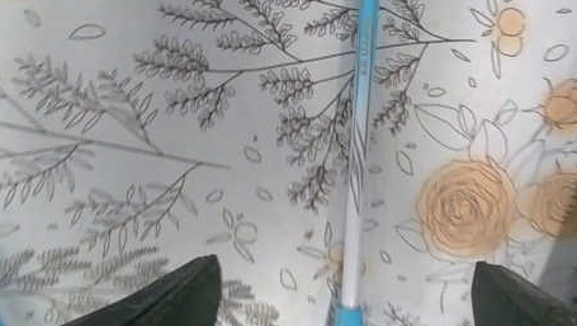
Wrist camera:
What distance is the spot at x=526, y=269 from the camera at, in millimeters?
Roughly 208 mm.
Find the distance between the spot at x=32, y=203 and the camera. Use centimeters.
Roughly 20 cm.
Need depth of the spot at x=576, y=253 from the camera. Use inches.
Roughly 8 in.
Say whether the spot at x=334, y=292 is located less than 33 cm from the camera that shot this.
Yes.
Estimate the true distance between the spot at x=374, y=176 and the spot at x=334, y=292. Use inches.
Roughly 2 in.
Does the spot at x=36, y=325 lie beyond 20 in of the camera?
No.
